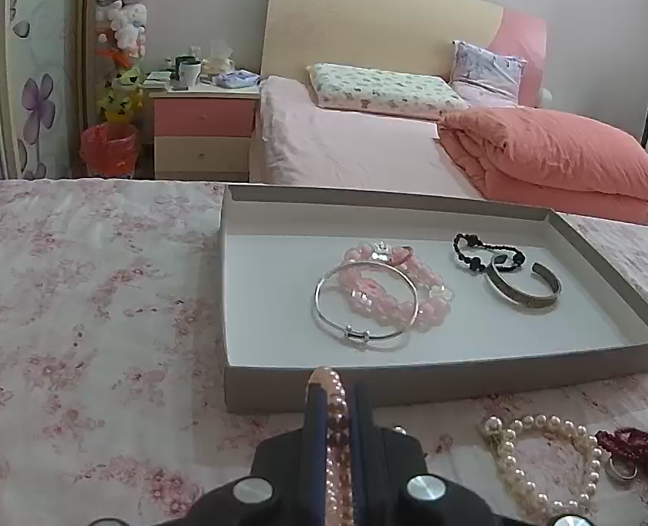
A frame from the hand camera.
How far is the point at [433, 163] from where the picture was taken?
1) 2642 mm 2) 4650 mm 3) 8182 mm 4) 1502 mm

4

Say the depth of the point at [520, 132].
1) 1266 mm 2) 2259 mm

1

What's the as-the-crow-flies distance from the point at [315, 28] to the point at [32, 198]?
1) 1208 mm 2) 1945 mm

2

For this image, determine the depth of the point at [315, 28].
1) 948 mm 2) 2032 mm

2

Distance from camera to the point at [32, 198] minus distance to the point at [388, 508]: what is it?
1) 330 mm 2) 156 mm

1

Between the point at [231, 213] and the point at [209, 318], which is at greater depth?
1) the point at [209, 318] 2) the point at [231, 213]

2

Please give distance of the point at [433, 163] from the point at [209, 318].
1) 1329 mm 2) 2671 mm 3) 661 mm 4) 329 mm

1

